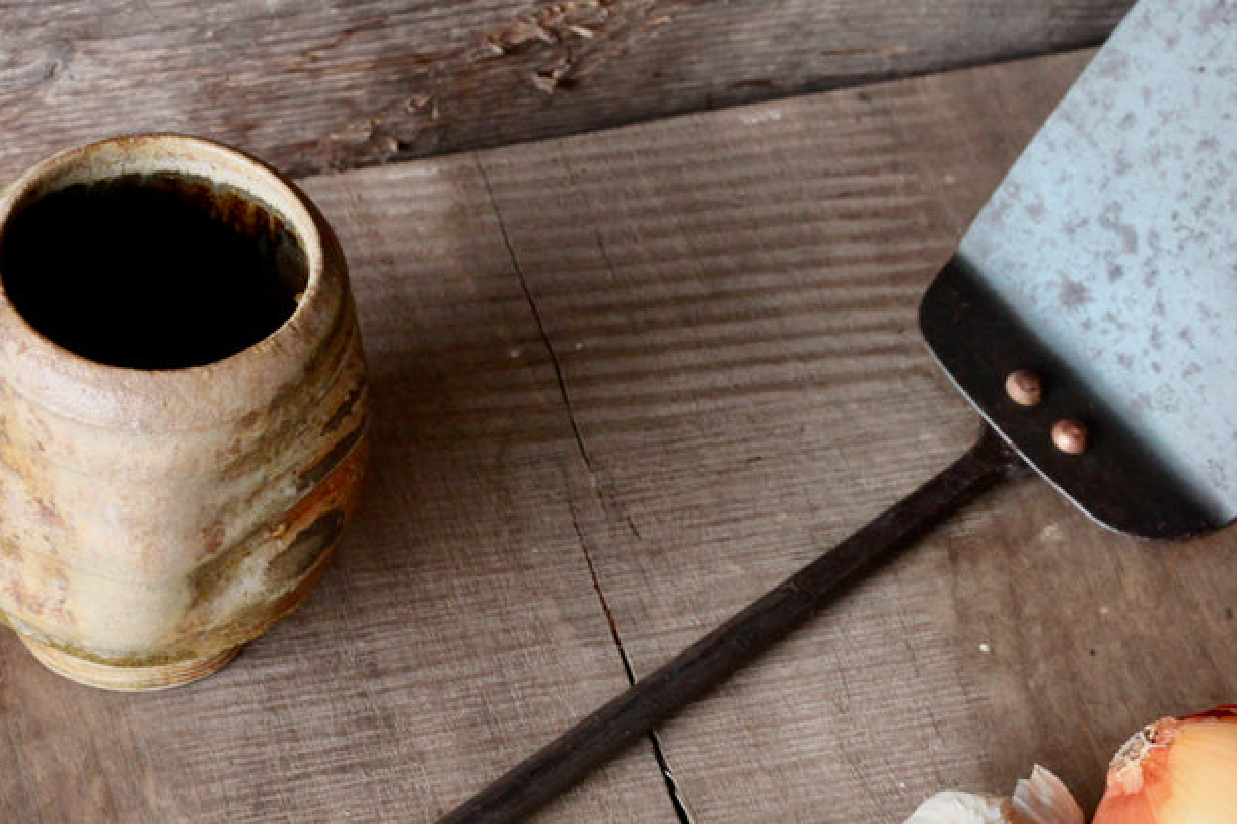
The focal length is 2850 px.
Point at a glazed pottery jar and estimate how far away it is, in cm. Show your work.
Location: (144, 406)
Opposite edges: (114, 684), (175, 139)
Size in pixels = √((175 − 114)² + (684 − 139)²) = 548 px
Physical size ≈ 11.5 cm
Depth = focal length × physical size / size in pixels = 2850 × 11.5 / 548 = 59.8 cm
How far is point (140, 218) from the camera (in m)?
0.611
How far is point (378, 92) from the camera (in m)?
0.726
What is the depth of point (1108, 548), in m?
0.693
